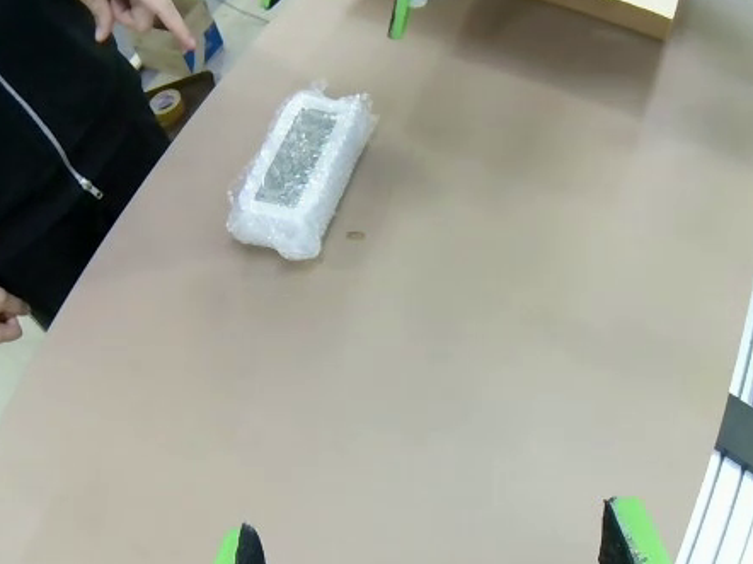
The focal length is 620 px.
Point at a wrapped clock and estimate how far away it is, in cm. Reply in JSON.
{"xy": [302, 167], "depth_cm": 51.7}
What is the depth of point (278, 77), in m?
0.63
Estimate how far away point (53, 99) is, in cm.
54.0
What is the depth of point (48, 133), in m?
0.55
